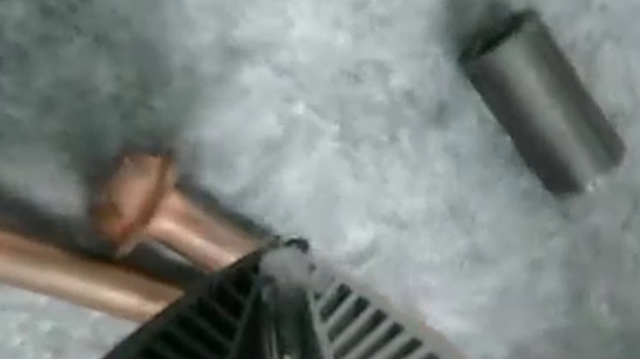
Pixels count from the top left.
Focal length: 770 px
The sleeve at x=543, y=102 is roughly 17mm across.
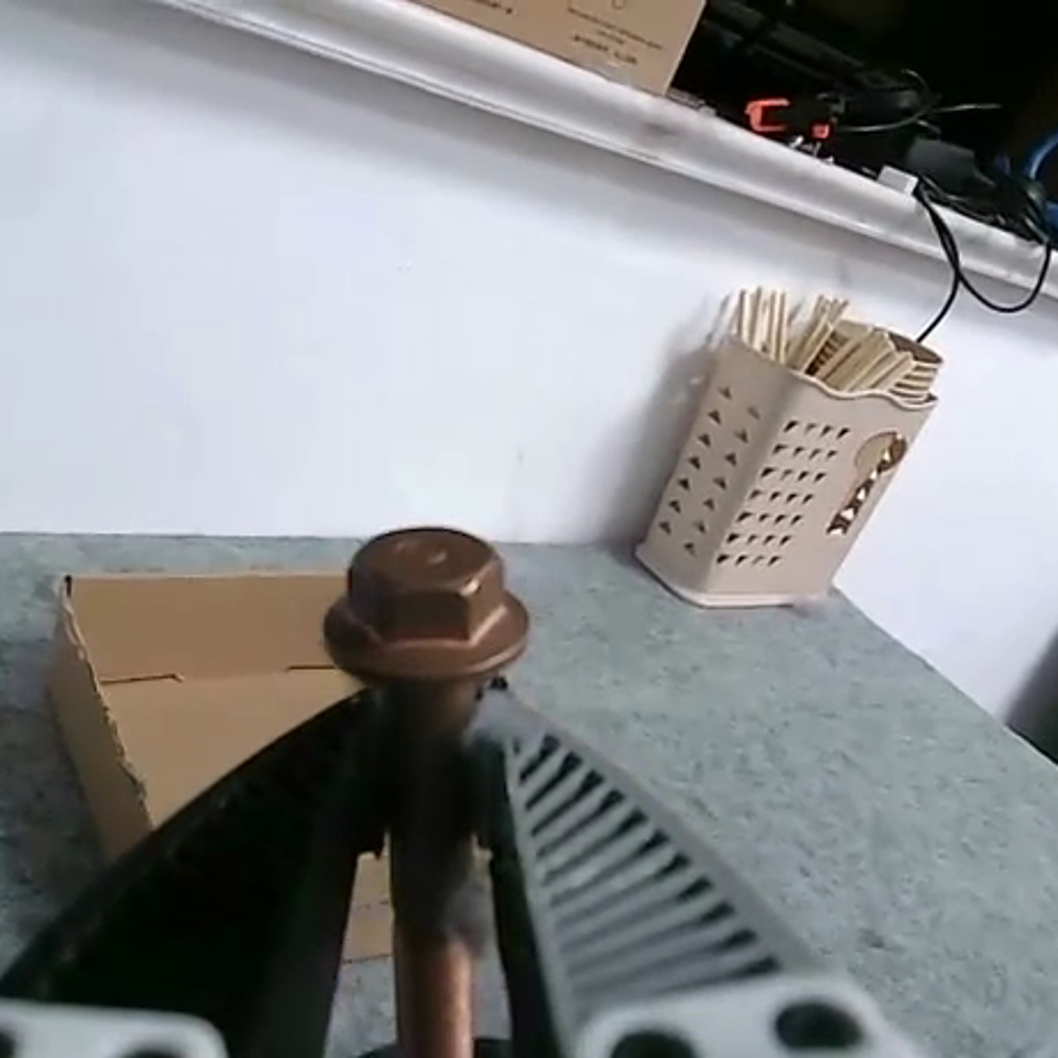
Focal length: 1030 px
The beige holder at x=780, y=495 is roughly 132mm across.
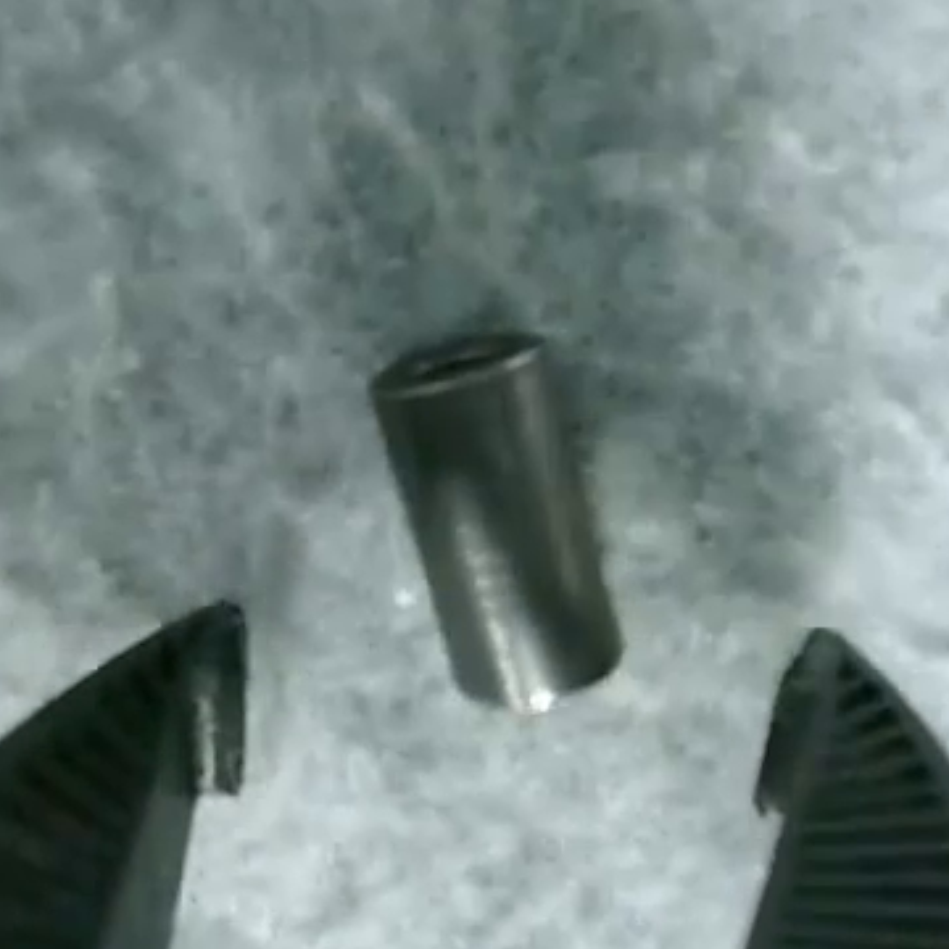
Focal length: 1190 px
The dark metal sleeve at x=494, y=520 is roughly 18mm across.
